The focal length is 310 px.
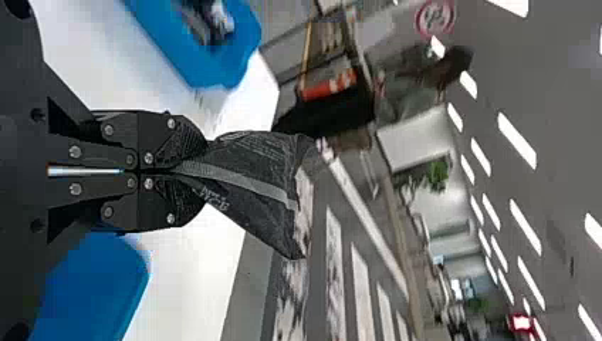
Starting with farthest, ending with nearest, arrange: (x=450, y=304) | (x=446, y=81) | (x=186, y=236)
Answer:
1. (x=450, y=304)
2. (x=446, y=81)
3. (x=186, y=236)

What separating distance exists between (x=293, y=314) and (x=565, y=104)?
353.2 centimetres

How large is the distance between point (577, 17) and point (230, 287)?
375.6 centimetres

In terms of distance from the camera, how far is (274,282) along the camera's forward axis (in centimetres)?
193.7

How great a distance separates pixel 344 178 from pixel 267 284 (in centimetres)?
285.3

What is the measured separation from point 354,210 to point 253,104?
12.660 ft

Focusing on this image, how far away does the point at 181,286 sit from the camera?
360mm

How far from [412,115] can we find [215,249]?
1775mm

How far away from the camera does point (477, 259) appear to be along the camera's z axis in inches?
270.67

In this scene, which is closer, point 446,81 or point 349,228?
point 446,81

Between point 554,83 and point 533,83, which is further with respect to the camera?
point 533,83

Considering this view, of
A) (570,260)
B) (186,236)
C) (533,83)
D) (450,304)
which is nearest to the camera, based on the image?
(186,236)

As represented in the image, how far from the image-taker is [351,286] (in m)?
3.236

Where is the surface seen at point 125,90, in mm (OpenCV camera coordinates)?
(-225, -99, 383)

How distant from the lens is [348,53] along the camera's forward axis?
1775 millimetres

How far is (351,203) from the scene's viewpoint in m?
4.446

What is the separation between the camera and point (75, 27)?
0.348 m

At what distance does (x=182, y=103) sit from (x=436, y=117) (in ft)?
23.552

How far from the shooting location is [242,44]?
2.077 ft

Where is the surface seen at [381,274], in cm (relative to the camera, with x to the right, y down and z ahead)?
(111.9, 155.8, 453.4)

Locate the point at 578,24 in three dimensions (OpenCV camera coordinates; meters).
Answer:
(2.451, -1.297, 2.751)

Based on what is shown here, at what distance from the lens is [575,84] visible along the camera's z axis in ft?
9.903

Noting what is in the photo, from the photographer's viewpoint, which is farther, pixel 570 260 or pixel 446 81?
pixel 570 260
